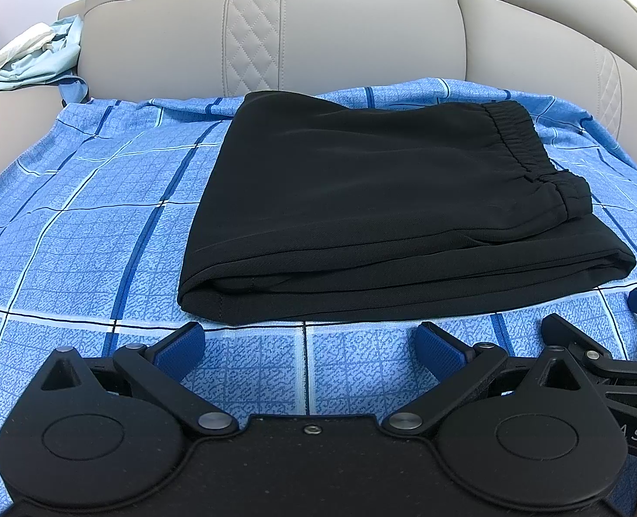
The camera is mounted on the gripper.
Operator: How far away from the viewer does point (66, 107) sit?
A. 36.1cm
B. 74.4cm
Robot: A
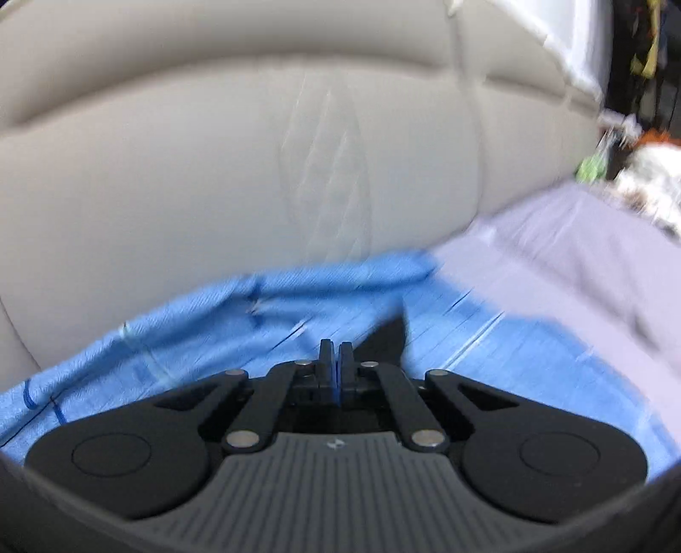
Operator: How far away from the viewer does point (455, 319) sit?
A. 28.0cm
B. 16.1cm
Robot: A
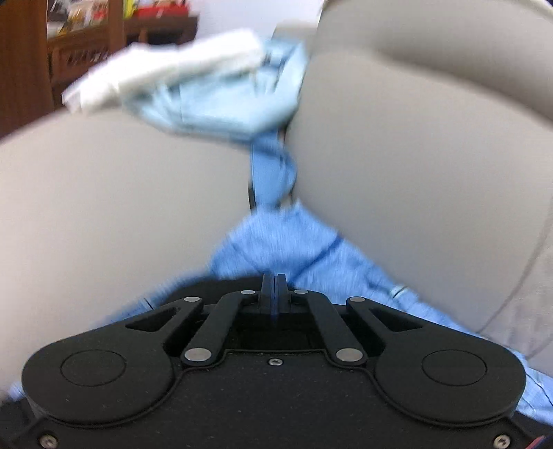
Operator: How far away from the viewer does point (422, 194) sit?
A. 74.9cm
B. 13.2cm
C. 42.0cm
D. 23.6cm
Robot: D
